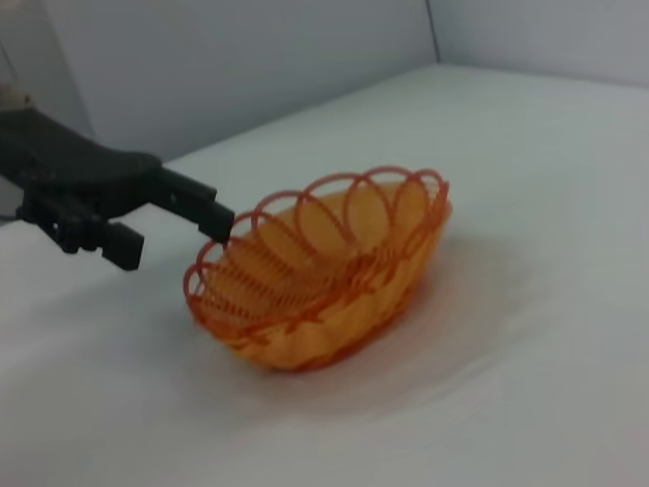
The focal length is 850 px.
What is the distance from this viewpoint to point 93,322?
0.585 meters

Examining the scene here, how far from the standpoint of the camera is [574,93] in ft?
2.516

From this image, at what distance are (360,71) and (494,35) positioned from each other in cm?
17.3

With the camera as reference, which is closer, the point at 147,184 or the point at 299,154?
the point at 147,184

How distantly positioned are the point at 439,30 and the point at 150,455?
0.728 m

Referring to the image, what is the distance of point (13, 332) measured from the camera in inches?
23.86

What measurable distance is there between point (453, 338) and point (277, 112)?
0.594m

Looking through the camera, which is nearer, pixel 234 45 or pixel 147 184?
pixel 147 184

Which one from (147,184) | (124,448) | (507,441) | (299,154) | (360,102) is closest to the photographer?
(507,441)

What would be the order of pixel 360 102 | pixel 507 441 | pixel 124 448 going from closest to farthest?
pixel 507 441 → pixel 124 448 → pixel 360 102

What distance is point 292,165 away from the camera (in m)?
0.791

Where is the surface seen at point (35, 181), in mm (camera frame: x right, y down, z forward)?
(-156, -34, 466)

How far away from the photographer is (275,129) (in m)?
0.924

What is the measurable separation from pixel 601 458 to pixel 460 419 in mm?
65

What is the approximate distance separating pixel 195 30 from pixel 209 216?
48.2 cm

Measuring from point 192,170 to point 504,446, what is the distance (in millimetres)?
570

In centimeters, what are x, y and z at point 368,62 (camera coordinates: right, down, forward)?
(5.3, -21.6, 101.5)

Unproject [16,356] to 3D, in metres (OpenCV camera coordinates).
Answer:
(-0.202, 0.074, 0.567)

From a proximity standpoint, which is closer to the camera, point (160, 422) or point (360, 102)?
point (160, 422)

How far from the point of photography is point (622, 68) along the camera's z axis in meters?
0.744

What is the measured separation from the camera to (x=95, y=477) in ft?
1.363

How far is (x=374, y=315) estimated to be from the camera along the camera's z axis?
17.19 inches

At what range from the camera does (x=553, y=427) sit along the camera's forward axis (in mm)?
359
